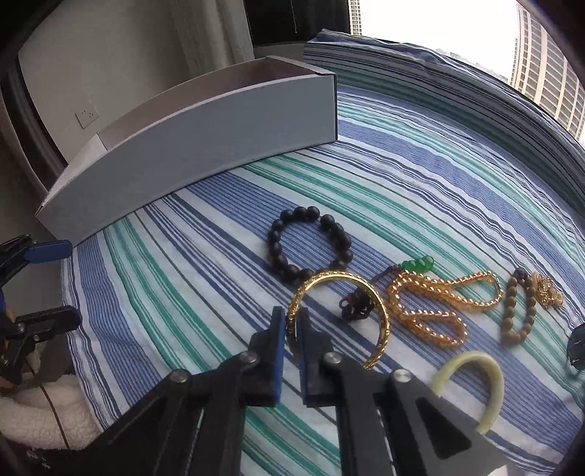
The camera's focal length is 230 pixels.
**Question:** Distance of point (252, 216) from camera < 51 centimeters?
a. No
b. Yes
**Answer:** b

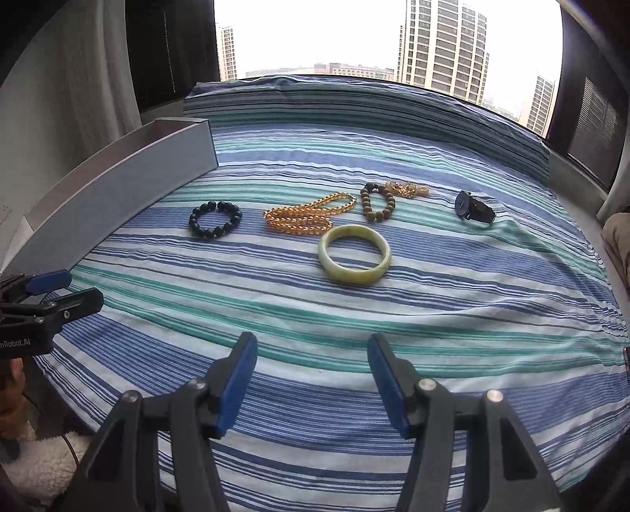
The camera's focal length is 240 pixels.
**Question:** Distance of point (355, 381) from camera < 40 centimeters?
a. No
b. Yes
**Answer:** b

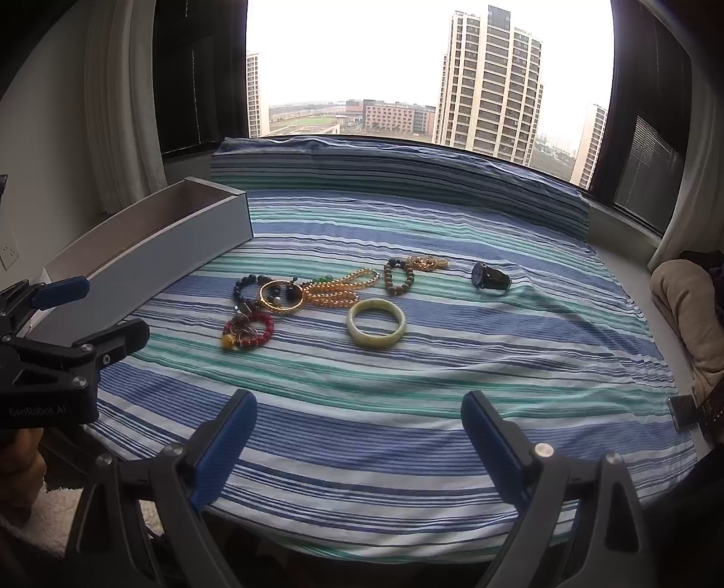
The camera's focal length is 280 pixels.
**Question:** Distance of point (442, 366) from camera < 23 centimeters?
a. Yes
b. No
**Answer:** b

